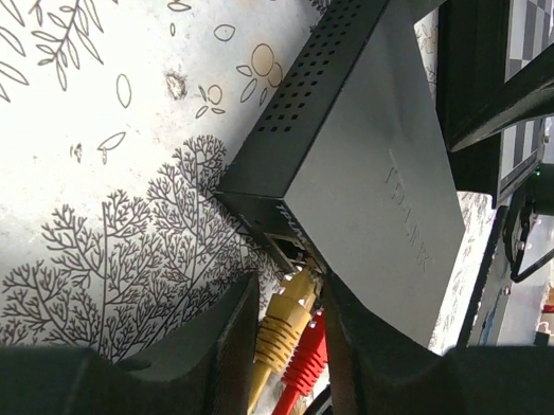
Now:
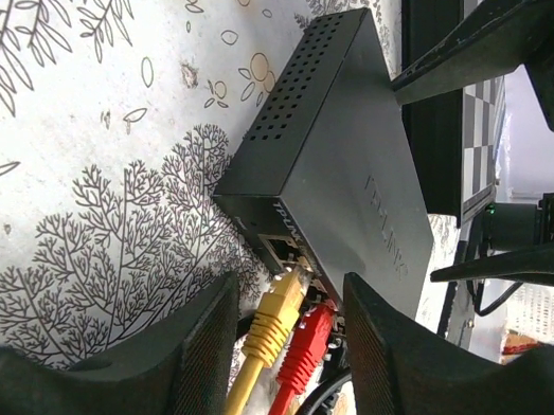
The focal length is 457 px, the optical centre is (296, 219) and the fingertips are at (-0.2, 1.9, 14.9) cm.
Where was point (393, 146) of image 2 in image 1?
[421, 132]
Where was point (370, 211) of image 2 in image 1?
[391, 205]
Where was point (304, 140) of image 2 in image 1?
[316, 133]
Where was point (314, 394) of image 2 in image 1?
[323, 394]
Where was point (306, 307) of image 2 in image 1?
[318, 305]
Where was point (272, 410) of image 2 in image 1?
[275, 413]
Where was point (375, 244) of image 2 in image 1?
[396, 239]
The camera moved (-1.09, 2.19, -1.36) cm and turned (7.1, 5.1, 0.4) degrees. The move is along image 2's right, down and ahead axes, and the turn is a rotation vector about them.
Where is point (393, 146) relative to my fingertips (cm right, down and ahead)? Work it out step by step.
Match in image 1: (421, 132)
Lens distortion: small
With the camera's turn undone = (421, 132) rotated by (-7.1, -5.1, -0.4) degrees = (376, 190)
Parallax in y = 190 − 146 = 44 px
Pixels from centre = 190 − 219 = -29 px
Depth = (focal length × move down − pixels from centre × move ahead) ÷ parallax = (457 × 2.19 − (-29) × (-1.36)) ÷ 44 = (1000.83 − 39.44) ÷ 44 = 961.39 ÷ 44 = 21.8 cm
Right of the camera = (x − centre x) × depth ÷ focal length = (393 − 296) × 21.8 ÷ 457 = 4.6 cm
Down from the camera = (y − centre y) × depth ÷ focal length = (146 − 219) × 21.8 ÷ 457 = -3.5 cm
From the fingertips = (right, down, depth) − fingertips = (4.6, -3.5, 21.8) − (-0.2, 1.9, 14.9) = (4.8, -5.4, 6.9) cm
Would closing now pinch that exact spot? no
